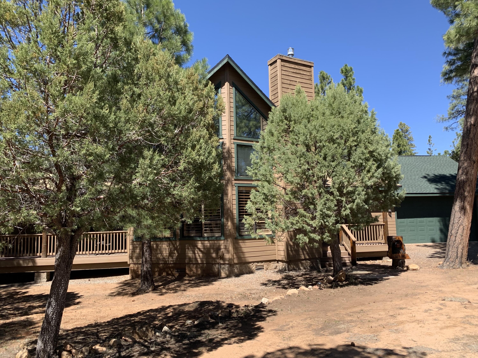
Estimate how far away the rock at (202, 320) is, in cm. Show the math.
Edges: (194, 322), (210, 318)
True size ≈ 29.4 cm
Size in pixels = √((210 − 194)² + (322 − 318)²) = 16 px
Focal length ≈ 360 px
Distance = focal length × true size ÷ size in pixels = 360 × 29.4 ÷ 16 = 661.5 cm
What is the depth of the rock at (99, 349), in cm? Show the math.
Edges: (90, 349), (106, 349)
True size ≈ 21.1 cm
Size in pixels = 106 − 90 = 16 px
Distance = focal length × true size ÷ size in pixels = 360 × 21.1 ÷ 16 = 474.8 cm
